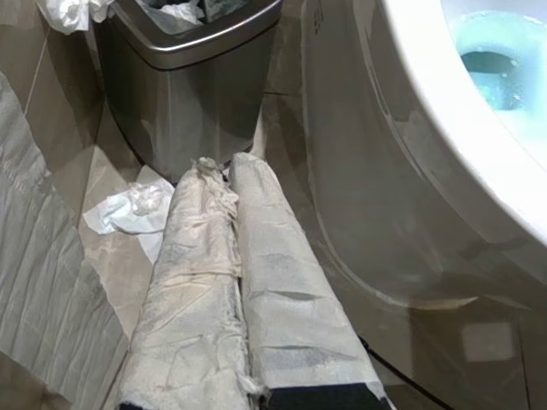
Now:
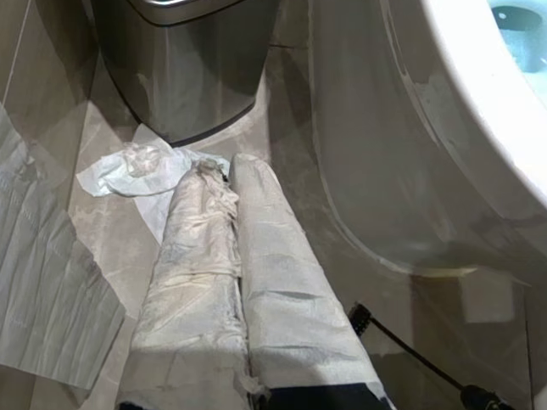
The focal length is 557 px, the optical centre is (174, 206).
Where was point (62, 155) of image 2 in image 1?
[69, 196]
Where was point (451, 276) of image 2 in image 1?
[447, 308]
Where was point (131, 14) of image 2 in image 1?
[136, 60]
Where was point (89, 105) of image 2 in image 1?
[95, 149]
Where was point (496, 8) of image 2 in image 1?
[468, 53]
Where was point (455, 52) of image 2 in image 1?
[425, 83]
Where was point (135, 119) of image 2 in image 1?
[139, 161]
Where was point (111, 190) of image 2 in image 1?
[116, 228]
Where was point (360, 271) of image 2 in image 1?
[358, 304]
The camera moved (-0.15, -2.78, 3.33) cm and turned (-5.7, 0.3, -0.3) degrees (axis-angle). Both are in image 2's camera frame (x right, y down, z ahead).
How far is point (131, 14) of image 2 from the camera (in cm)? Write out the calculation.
Match in image 1: (136, 60)
Lens distortion: small
Corrected for the turn = (136, 60) rotated by (5.7, -0.3, 0.3) degrees = (133, -1)
Parallax in y = -1 - 14 = -15 px
Pixels from centre = -1 - 206 = -207 px
Depth = (focal length · move down - pixels from centre · move ahead) / parallax = (557 · (-2.78) - (-207) · 3.33) / (-15) = (-1548.46 - (-689.31)) / (-15) = -859.15 / (-15) = 57.3 cm
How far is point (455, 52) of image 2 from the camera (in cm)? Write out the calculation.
Match in image 1: (425, 83)
Lens distortion: small
Corrected for the turn = (425, 83) rotated by (5.7, -0.3, 0.3) degrees = (429, 25)
Parallax in y = 25 - 52 = -27 px
Pixels from centre = 25 - 206 = -181 px
Depth = (focal length · move down - pixels from centre · move ahead) / parallax = (557 · (-2.78) - (-181) · 3.33) / (-27) = (-1548.46 - (-602.73)) / (-27) = -945.73 / (-27) = 35.0 cm
